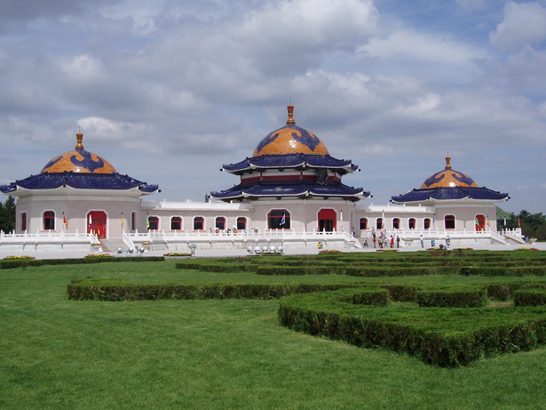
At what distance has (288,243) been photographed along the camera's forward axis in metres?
48.0

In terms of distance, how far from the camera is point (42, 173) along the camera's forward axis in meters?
48.4

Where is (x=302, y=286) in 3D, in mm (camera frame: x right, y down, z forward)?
(764, 2130, 15646)

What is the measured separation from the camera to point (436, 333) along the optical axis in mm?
8524

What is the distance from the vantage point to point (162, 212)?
5153 cm

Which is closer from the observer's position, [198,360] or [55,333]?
[198,360]

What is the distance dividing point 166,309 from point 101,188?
34.9 metres

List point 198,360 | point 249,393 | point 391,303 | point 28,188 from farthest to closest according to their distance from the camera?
1. point 28,188
2. point 391,303
3. point 198,360
4. point 249,393

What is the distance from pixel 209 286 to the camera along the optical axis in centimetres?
1572

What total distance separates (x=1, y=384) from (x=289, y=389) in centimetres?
383

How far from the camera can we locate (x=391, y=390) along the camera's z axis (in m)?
7.53

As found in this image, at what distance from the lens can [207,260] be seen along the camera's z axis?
28261mm

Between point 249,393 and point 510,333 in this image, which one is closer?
point 249,393

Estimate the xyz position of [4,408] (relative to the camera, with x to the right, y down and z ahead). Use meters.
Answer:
(-3.17, 2.41, 7.10)

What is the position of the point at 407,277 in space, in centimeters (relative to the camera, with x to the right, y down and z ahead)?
(484, 261, 2154)

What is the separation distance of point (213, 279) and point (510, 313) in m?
11.6

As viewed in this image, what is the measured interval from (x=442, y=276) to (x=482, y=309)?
11.6 metres

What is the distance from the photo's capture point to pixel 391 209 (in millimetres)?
60582

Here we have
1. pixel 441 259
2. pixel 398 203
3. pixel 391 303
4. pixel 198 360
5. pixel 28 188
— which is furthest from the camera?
pixel 398 203

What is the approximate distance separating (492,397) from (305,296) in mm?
5908

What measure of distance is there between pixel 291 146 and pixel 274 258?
28292 millimetres

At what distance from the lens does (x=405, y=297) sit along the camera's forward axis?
1492 centimetres

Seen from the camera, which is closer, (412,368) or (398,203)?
(412,368)
